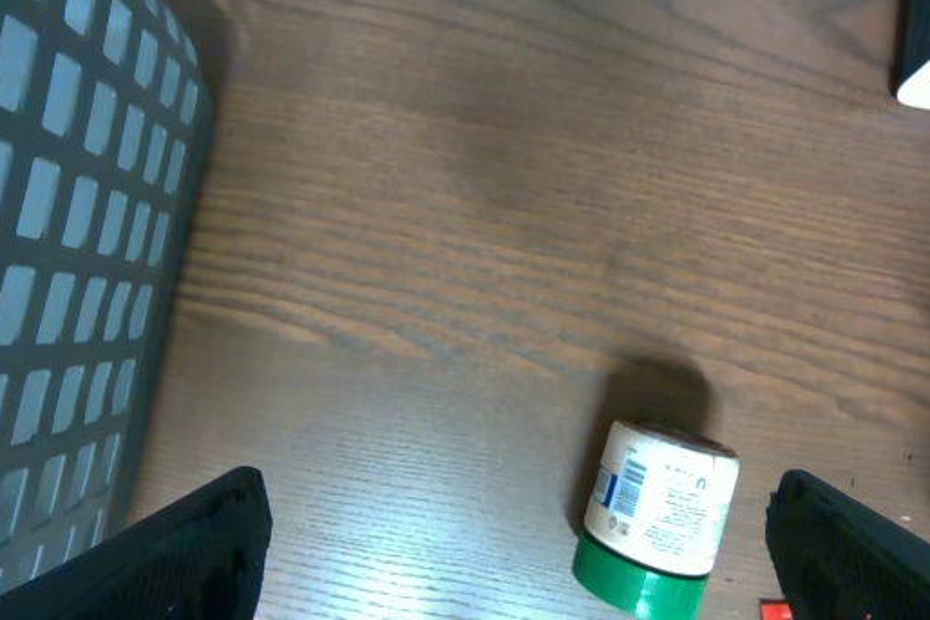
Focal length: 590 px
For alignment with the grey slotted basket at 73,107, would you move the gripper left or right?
left

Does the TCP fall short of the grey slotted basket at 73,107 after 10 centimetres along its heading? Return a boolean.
true

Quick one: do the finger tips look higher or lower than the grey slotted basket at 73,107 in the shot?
lower

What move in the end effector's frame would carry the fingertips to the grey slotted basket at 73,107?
left 15.3 centimetres, then up 4.2 centimetres, then forward 14.0 centimetres

